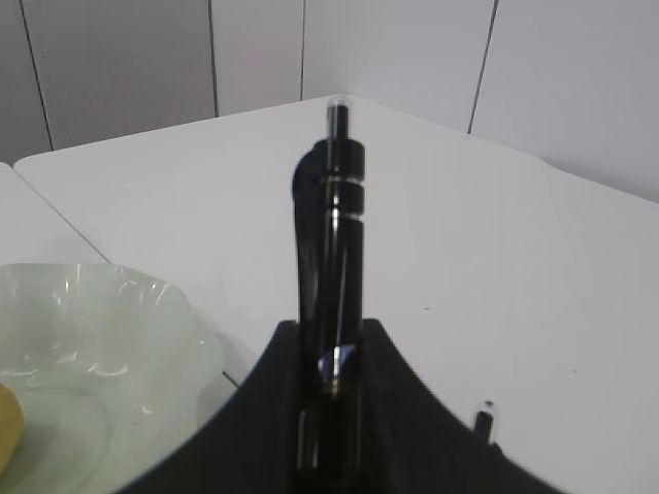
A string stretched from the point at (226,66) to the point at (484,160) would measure 0.800 m.
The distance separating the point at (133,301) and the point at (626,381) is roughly 0.357 m.
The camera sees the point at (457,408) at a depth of 0.346 m.
